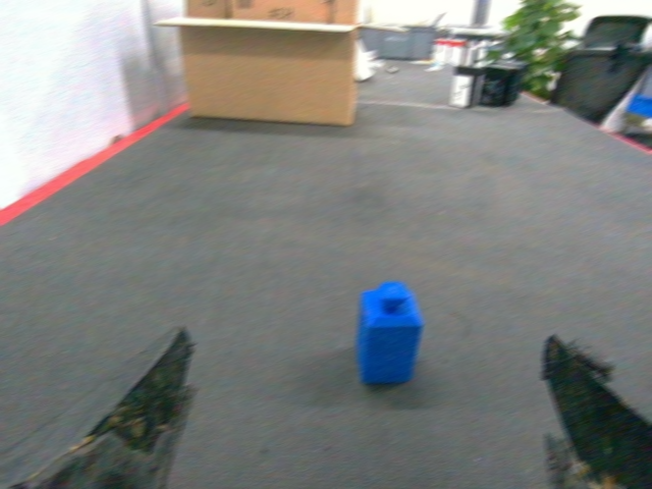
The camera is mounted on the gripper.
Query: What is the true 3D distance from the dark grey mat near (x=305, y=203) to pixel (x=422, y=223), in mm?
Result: From the dark grey mat near (x=305, y=203) to pixel (x=422, y=223) it is 194 mm.
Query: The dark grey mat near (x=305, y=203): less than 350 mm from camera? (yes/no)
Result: No
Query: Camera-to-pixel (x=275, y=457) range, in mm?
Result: Seen from the camera, pixel (x=275, y=457) lies at a depth of 304 mm.
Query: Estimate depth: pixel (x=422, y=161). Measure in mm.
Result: From where the picture was taken, pixel (x=422, y=161) is about 901 mm away.
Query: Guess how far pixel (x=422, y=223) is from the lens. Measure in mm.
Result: Along the camera's viewing axis, pixel (x=422, y=223) is 642 mm out.
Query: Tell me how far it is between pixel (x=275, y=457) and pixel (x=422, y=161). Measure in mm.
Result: The actual distance between pixel (x=275, y=457) and pixel (x=422, y=161) is close to 733 mm.
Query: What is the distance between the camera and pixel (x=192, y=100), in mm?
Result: The photo places pixel (x=192, y=100) at a depth of 1117 mm.
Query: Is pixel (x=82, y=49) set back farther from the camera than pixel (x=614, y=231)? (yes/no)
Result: Yes
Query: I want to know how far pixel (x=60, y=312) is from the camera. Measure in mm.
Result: From where the picture was taken, pixel (x=60, y=312) is about 432 mm away.
